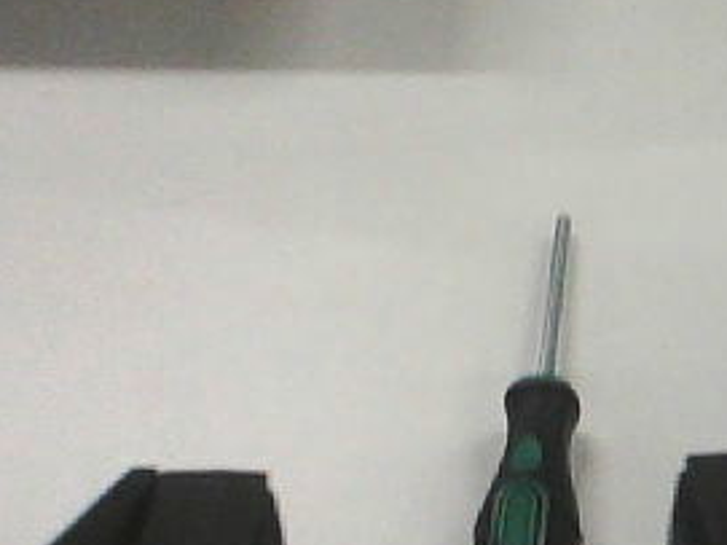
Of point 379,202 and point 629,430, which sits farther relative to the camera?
point 379,202

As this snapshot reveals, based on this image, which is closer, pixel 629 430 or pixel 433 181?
pixel 629 430

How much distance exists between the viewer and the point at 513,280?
0.507 metres

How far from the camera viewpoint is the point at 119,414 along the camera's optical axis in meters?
0.476

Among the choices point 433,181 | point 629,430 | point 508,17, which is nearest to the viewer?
point 629,430

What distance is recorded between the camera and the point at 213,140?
0.590 m

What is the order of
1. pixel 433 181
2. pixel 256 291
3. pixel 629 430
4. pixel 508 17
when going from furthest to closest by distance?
1. pixel 508 17
2. pixel 433 181
3. pixel 256 291
4. pixel 629 430

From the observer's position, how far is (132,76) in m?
0.632

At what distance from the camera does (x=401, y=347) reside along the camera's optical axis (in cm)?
48.6

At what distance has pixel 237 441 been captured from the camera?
0.462m

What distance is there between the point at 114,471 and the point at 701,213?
24.5cm

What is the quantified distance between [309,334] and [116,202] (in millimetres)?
119

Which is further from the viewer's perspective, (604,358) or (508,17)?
(508,17)

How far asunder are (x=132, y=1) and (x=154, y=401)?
28.0cm

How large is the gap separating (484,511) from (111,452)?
13.8cm

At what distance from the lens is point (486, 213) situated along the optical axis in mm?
536

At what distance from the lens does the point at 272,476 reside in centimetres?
44.9

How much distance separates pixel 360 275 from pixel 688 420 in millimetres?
140

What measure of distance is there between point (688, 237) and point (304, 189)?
16.0 centimetres

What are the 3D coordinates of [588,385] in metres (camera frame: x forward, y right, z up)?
(0.464, 0.079, -0.040)

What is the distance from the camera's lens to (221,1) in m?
0.677

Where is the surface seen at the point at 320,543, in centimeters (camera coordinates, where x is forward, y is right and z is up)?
(42.7, -1.3, -8.5)

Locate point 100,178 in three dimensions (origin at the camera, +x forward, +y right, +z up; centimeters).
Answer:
(57.7, -11.1, 4.0)
